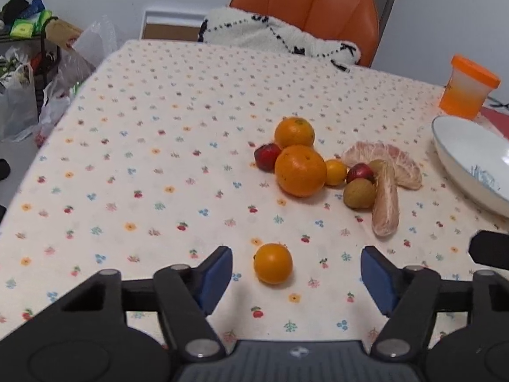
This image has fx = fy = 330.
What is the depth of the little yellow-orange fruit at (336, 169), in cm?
29.5
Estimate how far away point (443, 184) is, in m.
0.350
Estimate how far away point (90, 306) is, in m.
0.076
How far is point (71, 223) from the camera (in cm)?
18.4
